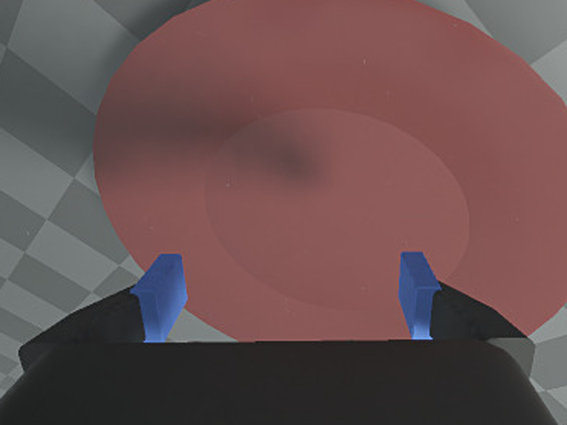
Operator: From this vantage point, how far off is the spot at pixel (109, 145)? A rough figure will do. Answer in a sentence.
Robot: Judging by eye, the spot at pixel (109, 145) is 22 cm from the camera.
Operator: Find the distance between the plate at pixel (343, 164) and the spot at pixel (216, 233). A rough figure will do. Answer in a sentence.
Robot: The plate at pixel (343, 164) and the spot at pixel (216, 233) are 10 cm apart.
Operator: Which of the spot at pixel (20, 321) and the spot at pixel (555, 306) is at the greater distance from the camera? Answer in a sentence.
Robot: Looking at the spot at pixel (20, 321) and the spot at pixel (555, 306), the one further back is the spot at pixel (20, 321).
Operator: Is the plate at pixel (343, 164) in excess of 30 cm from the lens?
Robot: No
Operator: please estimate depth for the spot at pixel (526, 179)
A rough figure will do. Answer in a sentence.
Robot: The estimated depth of the spot at pixel (526, 179) from the camera is 18 cm.
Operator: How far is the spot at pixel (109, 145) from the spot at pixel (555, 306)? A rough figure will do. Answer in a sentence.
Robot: A string stretched from the spot at pixel (109, 145) to the spot at pixel (555, 306) would measure 24 cm.
